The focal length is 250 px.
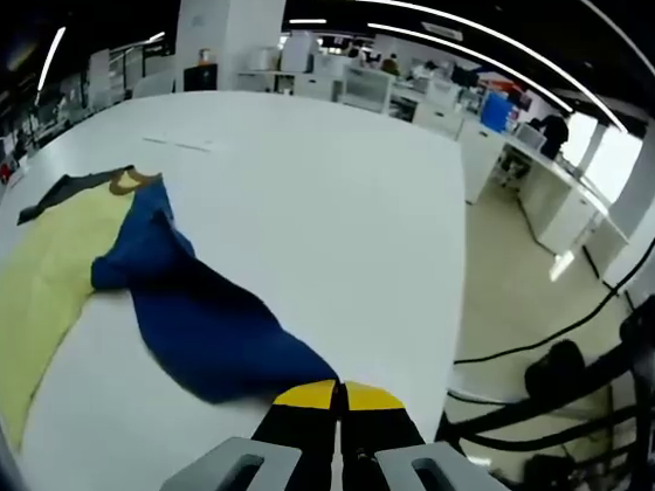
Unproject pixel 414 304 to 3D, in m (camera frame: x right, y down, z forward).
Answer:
(0.075, 0.050, 0.199)

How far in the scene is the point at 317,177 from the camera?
33.0cm

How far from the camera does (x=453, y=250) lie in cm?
25.6

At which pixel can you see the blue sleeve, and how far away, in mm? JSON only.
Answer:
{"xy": [219, 336], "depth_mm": 145}

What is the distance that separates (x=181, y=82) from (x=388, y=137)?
2909 mm

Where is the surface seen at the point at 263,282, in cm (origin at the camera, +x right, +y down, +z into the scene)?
(-5.3, 3.0, 20.0)

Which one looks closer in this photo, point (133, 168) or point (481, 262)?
point (133, 168)

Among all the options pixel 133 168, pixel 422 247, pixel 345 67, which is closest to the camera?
pixel 422 247

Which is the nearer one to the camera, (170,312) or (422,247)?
(170,312)

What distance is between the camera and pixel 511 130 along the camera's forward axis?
202.9cm

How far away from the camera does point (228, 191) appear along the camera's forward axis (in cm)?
28.9

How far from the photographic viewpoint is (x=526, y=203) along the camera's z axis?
218.4 cm

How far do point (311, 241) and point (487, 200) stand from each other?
8.661ft

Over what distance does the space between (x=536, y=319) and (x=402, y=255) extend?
171.0 centimetres

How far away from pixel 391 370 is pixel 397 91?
2199 millimetres

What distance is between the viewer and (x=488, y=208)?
6.796 ft

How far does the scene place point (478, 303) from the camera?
4.075 feet

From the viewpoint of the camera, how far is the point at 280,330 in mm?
162

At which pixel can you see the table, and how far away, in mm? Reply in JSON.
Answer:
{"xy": [318, 187], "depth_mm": 312}
